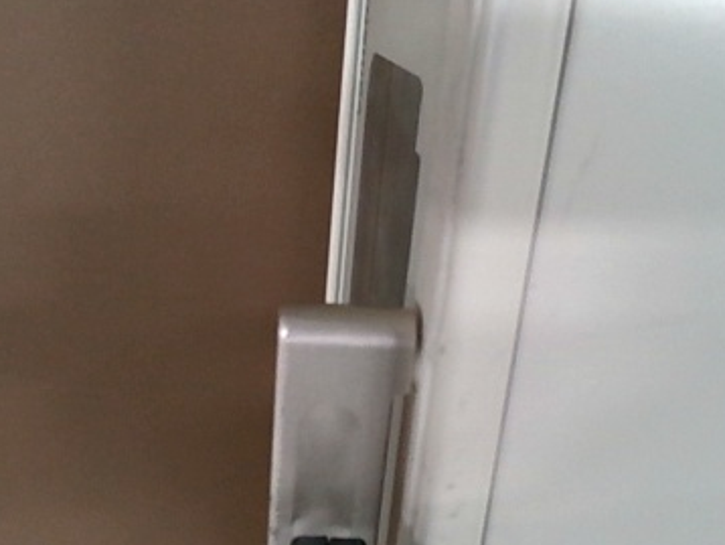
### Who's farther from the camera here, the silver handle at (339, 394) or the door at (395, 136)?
the door

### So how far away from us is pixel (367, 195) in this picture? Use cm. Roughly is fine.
24 cm

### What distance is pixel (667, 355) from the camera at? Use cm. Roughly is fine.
14 cm

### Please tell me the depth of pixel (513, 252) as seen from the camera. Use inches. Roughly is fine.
5 in

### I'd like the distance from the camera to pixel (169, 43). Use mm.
303 mm

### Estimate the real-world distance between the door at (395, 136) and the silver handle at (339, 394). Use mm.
75 mm

